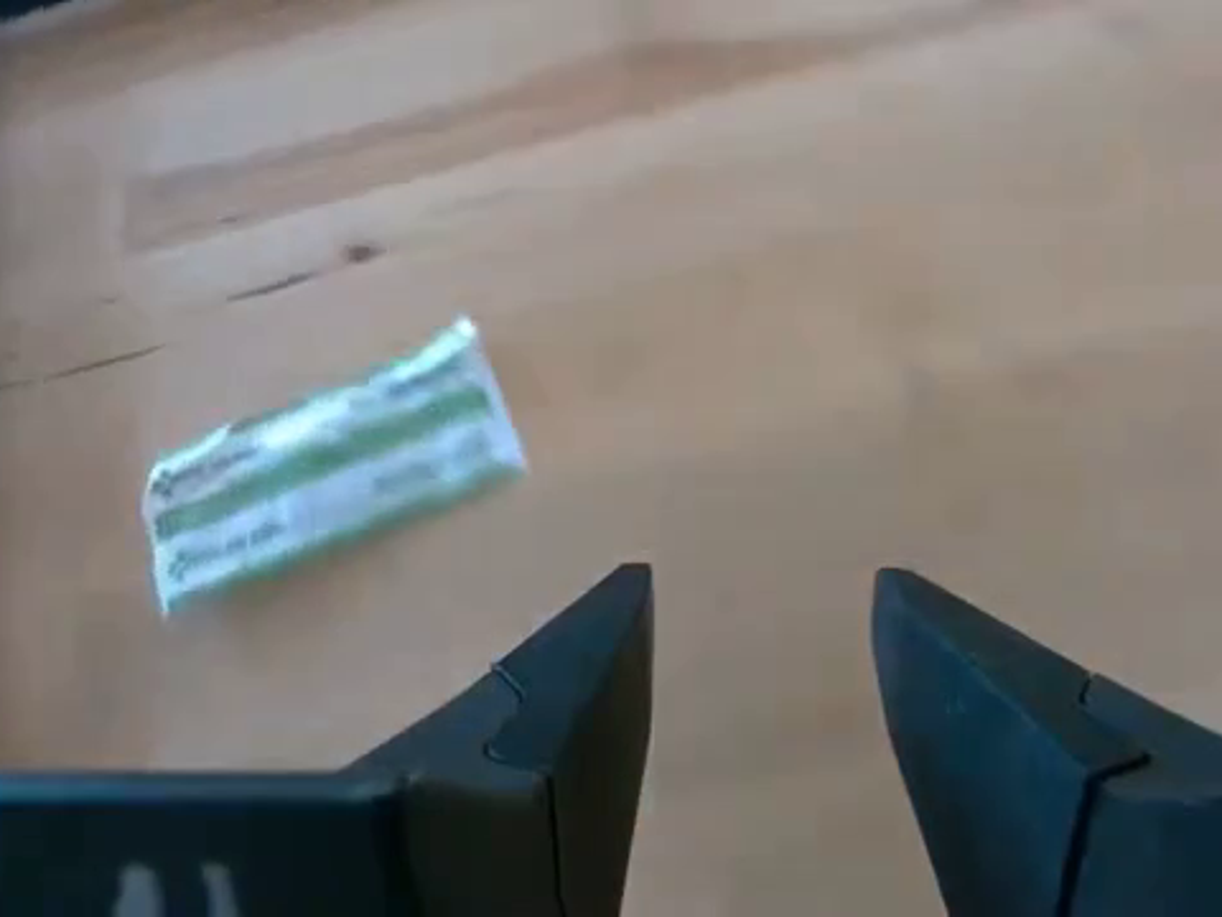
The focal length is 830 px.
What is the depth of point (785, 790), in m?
0.17
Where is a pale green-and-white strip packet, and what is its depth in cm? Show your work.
Location: (329, 464)
Opposite edges: (151, 542), (499, 392)
Apparent size = √((499 − 151)² + (542 − 392)²) = 379 px
Actual size ≈ 9.4 cm
Distance = focal length × actual size / apparent size = 830 × 9.4 / 379 = 20.6 cm
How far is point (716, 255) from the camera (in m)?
0.20
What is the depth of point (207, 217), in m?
0.22
